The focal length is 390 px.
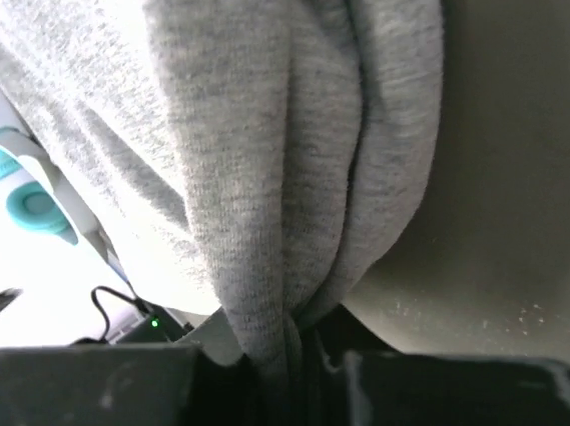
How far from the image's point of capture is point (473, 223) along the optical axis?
81 millimetres

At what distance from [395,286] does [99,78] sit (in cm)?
12.2

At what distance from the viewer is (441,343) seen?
0.370 ft

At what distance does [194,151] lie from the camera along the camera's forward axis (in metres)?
0.071

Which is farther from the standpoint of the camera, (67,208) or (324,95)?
(67,208)

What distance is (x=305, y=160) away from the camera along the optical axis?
7.5 cm

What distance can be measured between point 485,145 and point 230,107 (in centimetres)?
4.6

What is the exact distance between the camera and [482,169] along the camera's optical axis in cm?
7.3

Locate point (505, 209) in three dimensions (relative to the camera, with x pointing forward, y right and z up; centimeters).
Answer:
(7.4, 4.3, 0.1)

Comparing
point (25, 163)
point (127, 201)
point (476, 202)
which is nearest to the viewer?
point (476, 202)

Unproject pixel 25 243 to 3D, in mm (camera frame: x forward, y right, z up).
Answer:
(663, -432, -51)

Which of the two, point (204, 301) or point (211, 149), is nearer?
point (211, 149)

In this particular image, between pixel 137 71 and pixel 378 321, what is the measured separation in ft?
0.370

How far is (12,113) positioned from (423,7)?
655 millimetres

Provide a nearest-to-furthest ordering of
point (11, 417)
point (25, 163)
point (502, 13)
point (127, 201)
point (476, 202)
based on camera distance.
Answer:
point (11, 417)
point (502, 13)
point (476, 202)
point (127, 201)
point (25, 163)

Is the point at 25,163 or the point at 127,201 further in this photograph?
the point at 25,163

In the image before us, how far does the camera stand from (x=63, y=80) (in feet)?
0.534

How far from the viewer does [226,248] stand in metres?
0.076

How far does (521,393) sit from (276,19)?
58 millimetres

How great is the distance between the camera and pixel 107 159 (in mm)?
164

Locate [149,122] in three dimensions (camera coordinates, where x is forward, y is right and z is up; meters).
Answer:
(0.131, -0.045, 0.030)

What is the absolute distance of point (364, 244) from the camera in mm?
83

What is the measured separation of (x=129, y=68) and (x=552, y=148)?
11.8 cm
